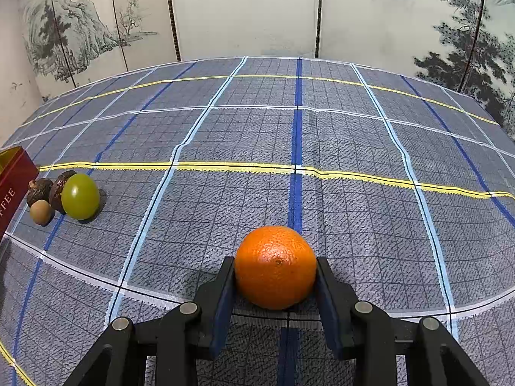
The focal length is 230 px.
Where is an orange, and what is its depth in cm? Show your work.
Position in the image: (275, 261)
Opposite edges: (234, 268), (316, 268)
Span in the image = 316 - 234 = 82 px
Physical span ≈ 3.7 cm
Distance from the camera = focal length * physical span / span in the image = 230 * 3.7 / 82 = 10.4 cm
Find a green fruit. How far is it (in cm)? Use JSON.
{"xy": [81, 193], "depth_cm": 13.1}
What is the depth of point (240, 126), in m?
0.220
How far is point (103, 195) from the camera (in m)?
0.164
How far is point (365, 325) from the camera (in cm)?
6.5
